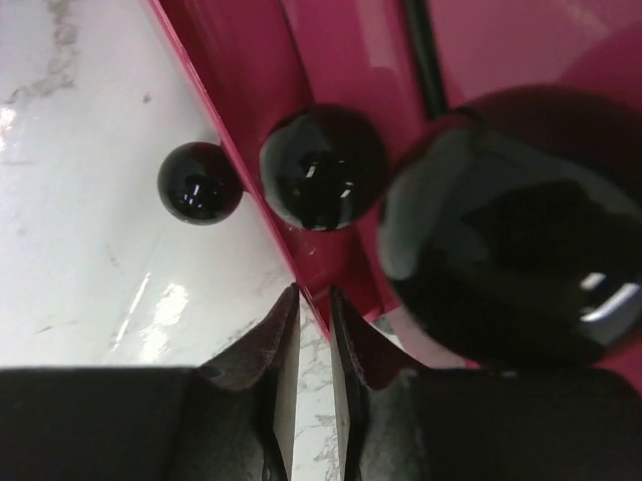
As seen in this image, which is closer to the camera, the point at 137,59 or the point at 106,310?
the point at 137,59

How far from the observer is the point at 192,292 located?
19.1cm

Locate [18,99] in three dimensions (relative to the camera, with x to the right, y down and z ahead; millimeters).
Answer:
(-112, -53, 145)

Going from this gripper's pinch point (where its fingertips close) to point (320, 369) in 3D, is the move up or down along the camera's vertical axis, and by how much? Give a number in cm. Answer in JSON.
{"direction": "down", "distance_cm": 5.5}

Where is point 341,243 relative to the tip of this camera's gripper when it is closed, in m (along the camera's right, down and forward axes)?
(0.012, -0.020, 0.034)

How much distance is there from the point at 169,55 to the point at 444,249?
15.0 cm

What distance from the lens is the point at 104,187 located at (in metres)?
0.164

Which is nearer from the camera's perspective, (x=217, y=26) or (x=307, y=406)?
(x=217, y=26)

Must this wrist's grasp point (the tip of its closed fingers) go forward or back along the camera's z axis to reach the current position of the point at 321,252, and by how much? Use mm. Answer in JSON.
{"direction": "forward", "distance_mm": 30}

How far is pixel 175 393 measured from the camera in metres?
0.033

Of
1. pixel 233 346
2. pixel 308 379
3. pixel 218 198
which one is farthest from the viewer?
pixel 308 379

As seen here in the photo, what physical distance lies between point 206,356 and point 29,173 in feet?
0.376

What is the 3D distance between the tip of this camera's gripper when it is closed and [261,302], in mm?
64

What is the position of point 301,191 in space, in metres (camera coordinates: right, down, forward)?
(-0.004, -0.011, 0.091)

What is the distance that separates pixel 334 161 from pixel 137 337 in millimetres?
149

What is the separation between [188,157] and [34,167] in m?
0.068

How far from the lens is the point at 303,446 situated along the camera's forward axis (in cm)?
24.7

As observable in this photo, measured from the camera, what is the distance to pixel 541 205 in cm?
4.7

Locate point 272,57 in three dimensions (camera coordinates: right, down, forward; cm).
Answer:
(-1.8, -7.2, 15.3)

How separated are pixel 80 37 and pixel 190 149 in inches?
2.45

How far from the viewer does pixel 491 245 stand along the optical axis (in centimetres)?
5.0

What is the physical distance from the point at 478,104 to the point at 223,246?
0.151 metres

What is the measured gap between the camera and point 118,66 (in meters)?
0.153

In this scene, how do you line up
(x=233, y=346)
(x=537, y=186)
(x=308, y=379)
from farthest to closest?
(x=308, y=379) → (x=233, y=346) → (x=537, y=186)

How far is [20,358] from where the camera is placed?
0.565ft

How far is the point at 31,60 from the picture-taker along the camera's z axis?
14.3 cm
